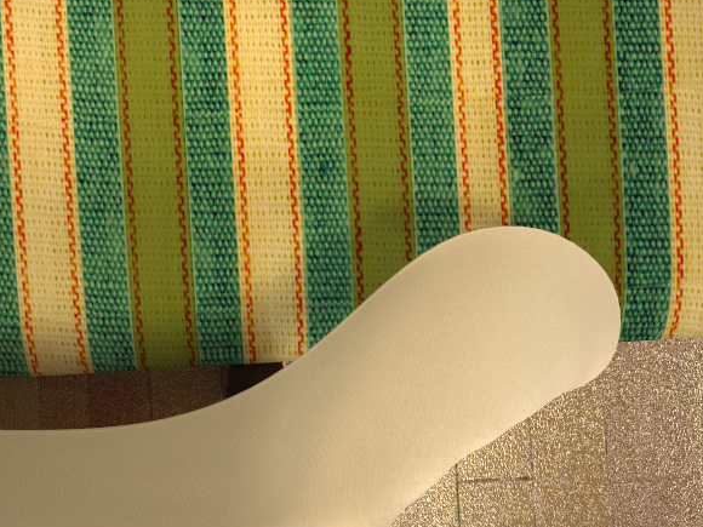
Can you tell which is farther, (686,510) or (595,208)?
(686,510)

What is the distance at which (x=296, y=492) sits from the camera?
1.87ft

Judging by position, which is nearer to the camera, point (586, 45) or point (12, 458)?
point (12, 458)

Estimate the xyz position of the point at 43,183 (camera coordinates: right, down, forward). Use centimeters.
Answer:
(-26, -7, 90)

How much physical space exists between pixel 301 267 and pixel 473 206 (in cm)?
16

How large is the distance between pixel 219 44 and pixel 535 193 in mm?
301

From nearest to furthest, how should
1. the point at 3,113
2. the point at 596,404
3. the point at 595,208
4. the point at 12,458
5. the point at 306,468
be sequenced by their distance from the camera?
the point at 306,468 < the point at 12,458 < the point at 3,113 < the point at 595,208 < the point at 596,404

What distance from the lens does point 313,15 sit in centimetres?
92

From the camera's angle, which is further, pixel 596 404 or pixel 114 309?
pixel 596 404

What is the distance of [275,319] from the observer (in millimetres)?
937

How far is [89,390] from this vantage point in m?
1.25

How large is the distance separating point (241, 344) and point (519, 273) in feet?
0.99

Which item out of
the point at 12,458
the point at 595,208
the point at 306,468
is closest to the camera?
the point at 306,468

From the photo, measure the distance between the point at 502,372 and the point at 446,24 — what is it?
38 cm

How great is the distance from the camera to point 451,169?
3.07 ft

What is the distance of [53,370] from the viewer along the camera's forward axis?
3.09ft

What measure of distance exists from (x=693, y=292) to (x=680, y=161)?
0.12 meters

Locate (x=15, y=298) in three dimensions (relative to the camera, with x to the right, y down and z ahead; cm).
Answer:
(-29, 3, 91)

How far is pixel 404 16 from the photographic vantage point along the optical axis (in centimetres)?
93

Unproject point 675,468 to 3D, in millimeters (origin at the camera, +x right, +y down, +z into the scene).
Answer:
(381, 241, 1326)

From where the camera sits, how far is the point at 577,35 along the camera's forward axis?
3.09 ft

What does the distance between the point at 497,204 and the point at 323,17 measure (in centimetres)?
22

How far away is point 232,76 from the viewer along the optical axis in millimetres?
913
